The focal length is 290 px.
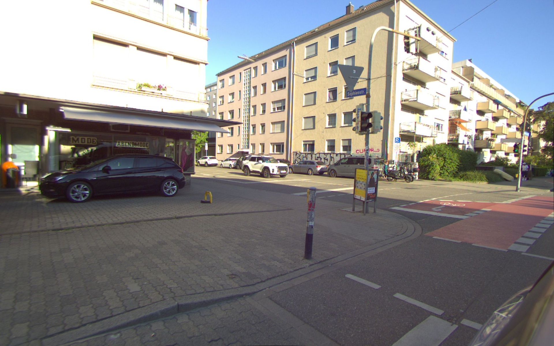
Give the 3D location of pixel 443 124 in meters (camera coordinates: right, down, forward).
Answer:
(19.74, -5.11, 33.23)

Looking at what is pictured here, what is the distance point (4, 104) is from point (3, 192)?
9.32ft

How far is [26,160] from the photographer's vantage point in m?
10.9

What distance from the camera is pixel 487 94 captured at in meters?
44.6

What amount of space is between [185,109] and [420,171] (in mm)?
20406

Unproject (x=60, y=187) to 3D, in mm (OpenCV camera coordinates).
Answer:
(-6093, 501, 8195)

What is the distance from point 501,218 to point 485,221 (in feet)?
2.79

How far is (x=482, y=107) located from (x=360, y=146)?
27.2 m

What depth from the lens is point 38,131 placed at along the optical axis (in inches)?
442

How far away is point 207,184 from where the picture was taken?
14.5 metres

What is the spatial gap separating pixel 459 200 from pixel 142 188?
38.0 feet

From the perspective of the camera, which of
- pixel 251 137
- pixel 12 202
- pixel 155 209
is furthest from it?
pixel 251 137

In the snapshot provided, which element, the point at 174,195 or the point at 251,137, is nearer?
the point at 174,195

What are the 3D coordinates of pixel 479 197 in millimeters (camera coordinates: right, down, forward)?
(8604, 1109, 11958)

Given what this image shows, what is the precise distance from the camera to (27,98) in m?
8.44

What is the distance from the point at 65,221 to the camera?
5813 millimetres

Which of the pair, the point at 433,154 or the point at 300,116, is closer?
the point at 433,154

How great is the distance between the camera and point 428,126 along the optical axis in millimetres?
26718

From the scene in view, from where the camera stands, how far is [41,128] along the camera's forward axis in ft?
37.0

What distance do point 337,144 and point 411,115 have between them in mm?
7500

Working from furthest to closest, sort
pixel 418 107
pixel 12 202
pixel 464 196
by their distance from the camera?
pixel 418 107, pixel 464 196, pixel 12 202

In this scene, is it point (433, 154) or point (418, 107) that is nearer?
point (433, 154)

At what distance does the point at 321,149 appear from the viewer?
32.7 meters
